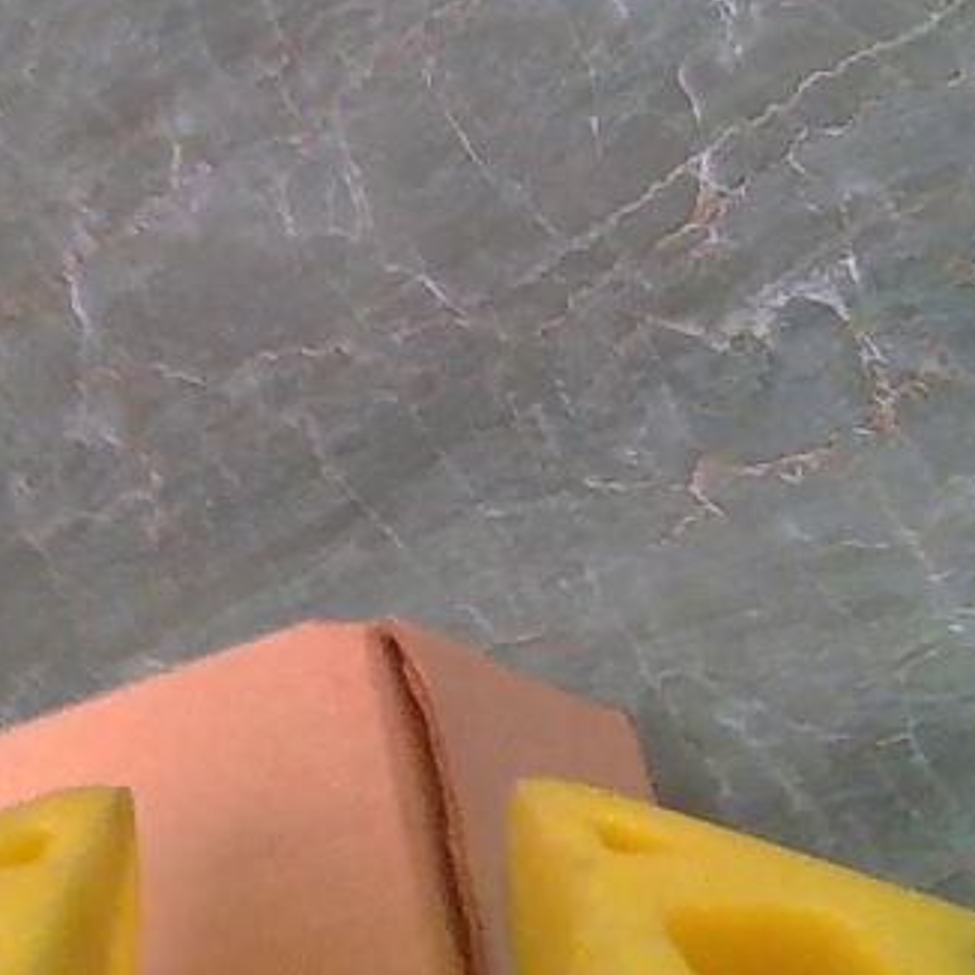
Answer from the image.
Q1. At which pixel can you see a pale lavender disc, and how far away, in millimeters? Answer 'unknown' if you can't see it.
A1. unknown

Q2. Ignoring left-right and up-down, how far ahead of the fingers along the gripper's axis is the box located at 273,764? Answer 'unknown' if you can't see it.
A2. 11mm along the approach axis.

